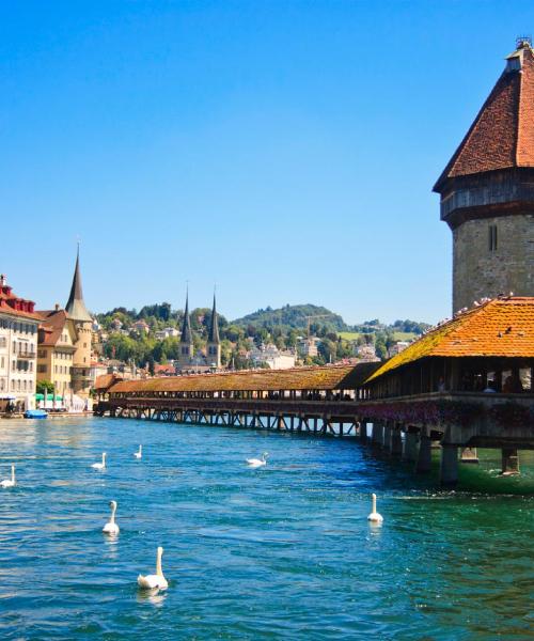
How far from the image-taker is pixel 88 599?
16.4m

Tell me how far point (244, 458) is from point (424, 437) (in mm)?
16416

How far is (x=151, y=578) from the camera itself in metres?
17.0

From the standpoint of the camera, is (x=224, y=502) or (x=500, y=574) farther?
(x=224, y=502)

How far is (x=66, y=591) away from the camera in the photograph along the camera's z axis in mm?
17047

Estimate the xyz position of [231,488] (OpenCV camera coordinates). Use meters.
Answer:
(-1.29, 6.06, 33.34)

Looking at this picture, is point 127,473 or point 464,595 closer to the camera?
point 464,595

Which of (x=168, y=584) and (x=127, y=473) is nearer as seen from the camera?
(x=168, y=584)

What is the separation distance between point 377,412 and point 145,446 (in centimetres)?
1734

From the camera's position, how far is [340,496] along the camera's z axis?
99.8ft

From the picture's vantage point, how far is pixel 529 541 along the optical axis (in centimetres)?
2189

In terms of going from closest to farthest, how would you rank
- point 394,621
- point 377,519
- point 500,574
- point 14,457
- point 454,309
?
point 394,621 < point 500,574 < point 377,519 < point 14,457 < point 454,309

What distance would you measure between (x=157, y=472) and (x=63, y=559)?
2040 cm

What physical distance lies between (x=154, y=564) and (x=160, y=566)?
180cm

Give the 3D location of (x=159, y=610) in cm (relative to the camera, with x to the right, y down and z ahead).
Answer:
(-183, 495, 1580)

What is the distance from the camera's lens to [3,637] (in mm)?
14266

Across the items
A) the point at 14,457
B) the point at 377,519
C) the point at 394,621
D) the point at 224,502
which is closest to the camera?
the point at 394,621

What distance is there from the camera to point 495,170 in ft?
168

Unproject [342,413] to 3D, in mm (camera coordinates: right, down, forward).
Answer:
(6227, 7728, 76500)

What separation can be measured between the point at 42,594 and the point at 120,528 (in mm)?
6672

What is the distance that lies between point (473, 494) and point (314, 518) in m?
7.11

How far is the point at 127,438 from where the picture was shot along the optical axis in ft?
230

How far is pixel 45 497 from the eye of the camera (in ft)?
98.5
